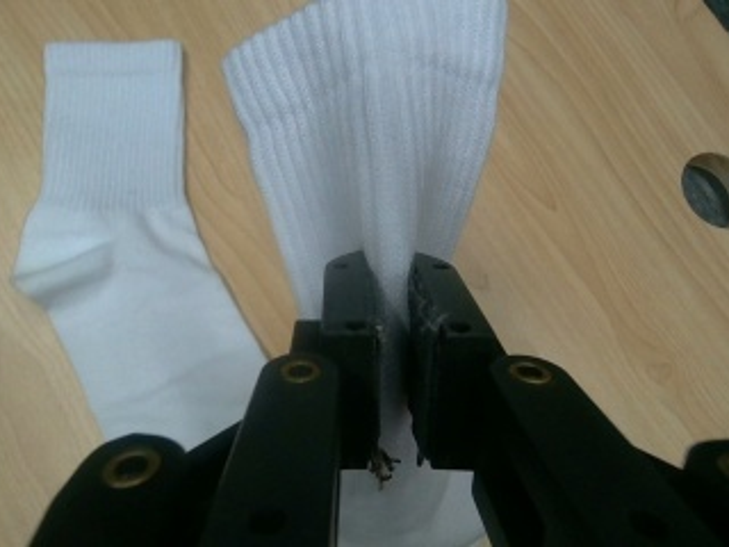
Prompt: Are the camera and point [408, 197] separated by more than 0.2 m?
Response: No

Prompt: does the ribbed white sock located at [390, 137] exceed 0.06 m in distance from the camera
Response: Yes

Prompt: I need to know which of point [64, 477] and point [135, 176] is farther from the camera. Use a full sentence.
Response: Out of point [64, 477] and point [135, 176], the one further from the camera is point [135, 176].

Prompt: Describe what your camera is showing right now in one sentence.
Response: Two white socks with ribbed cuffs are on a light wood-grain surface, and black gripper jaws are around the one in the middle.

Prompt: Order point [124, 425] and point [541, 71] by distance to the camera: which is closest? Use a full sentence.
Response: Of point [541, 71] and point [124, 425], the one nearer the lens is point [124, 425].

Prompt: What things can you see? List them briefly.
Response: Two white socks, black gripper jaws, wood-grain surface

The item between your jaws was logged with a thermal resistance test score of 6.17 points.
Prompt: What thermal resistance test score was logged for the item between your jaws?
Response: Its logged score is 6.17 points.

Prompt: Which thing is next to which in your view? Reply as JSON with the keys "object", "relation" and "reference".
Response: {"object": "white sock lying flat", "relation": "to the left of", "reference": "white sock between the gripper jaws"}

